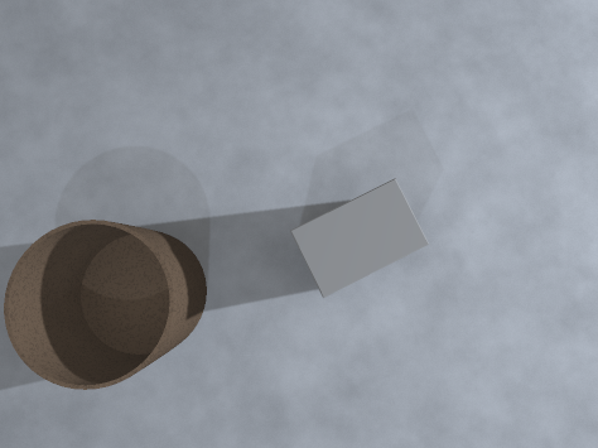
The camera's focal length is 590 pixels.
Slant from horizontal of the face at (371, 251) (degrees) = 0
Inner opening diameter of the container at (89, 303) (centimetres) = 10.0
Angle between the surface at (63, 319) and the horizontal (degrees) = 89
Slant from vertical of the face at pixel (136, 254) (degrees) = 90
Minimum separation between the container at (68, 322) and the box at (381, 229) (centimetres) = 8.1
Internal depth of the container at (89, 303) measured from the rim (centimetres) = 10.9
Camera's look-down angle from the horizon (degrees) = 86
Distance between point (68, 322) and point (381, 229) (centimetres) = 25.3
